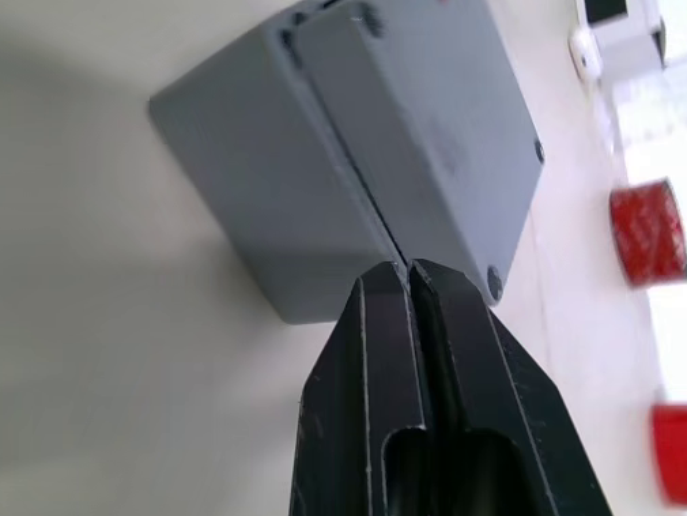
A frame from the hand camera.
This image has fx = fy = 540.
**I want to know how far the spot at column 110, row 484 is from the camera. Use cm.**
Looks like 9.4 cm.

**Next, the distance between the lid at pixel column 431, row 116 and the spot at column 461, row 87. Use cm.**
roughly 2.1 cm

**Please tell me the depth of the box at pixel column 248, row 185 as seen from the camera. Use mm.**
About 110 mm.

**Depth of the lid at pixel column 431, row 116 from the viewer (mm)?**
It's roughly 104 mm from the lens.

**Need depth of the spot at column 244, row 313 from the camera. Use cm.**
Approximately 12.4 cm.

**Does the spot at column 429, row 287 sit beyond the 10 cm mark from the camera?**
Nope

